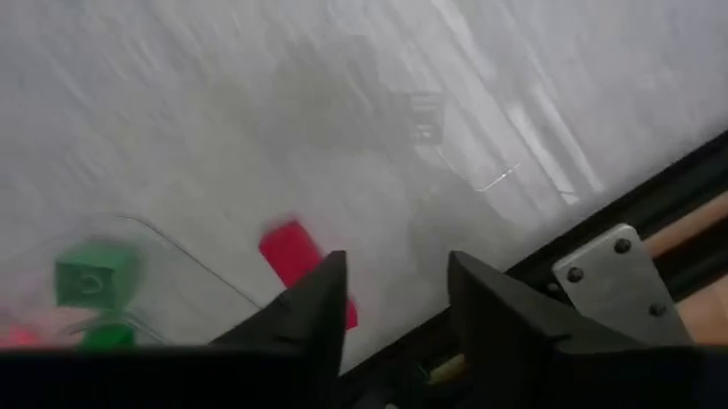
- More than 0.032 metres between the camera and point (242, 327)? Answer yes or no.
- yes
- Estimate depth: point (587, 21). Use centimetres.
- 18.7 centimetres
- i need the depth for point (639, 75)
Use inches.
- 7.8 inches
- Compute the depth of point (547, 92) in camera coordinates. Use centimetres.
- 19.9 centimetres
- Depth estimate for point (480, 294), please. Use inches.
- 3.2 inches
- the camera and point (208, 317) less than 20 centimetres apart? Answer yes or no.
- no
